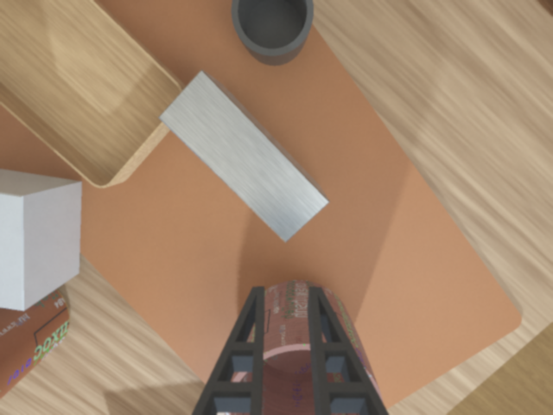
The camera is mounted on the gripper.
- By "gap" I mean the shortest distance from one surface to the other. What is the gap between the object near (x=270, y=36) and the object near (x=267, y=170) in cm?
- About 2.6 centimetres.
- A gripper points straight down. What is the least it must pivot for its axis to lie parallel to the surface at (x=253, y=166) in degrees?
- About 90°.
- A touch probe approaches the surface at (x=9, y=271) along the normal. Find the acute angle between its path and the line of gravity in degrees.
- About 0°.
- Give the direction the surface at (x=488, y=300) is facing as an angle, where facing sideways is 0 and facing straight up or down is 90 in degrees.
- About 90°.
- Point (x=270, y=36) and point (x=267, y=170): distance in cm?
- About 10.1 centimetres.
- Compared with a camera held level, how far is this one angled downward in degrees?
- About 78°.
